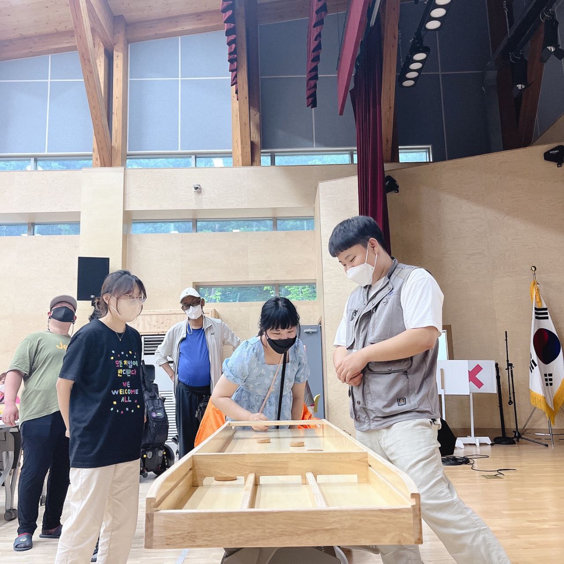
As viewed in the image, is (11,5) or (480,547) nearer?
(480,547)

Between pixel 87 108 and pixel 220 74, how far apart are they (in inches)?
91.2

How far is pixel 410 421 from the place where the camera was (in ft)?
5.75

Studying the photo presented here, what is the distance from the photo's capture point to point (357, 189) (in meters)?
7.58

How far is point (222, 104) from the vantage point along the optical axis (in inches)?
360

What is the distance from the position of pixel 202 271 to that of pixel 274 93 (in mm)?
3324

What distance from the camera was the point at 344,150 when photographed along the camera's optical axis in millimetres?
9102

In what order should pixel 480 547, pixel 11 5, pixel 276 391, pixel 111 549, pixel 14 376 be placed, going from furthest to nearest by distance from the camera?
pixel 11 5, pixel 14 376, pixel 276 391, pixel 111 549, pixel 480 547

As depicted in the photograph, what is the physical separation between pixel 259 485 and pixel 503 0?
9.83 meters

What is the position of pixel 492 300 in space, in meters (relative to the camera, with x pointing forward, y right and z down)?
(7.46, 2.92, 0.26)

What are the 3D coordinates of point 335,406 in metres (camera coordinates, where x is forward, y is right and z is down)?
(7.04, 0.71, 1.62)

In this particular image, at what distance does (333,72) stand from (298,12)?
115 centimetres

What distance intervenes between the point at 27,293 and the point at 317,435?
7.33m

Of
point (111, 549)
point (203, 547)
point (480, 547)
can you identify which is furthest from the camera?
point (111, 549)

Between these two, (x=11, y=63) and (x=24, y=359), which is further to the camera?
(x=11, y=63)

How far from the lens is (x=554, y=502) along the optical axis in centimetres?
362

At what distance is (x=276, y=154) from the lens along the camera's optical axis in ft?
30.0

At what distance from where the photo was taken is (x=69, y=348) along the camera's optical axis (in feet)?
6.89

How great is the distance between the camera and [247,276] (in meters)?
8.48

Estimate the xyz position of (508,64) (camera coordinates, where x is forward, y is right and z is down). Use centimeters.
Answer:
(864, 364, -350)

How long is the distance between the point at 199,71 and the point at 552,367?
717cm

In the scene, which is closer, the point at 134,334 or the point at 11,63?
the point at 134,334

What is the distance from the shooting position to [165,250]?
8.48m
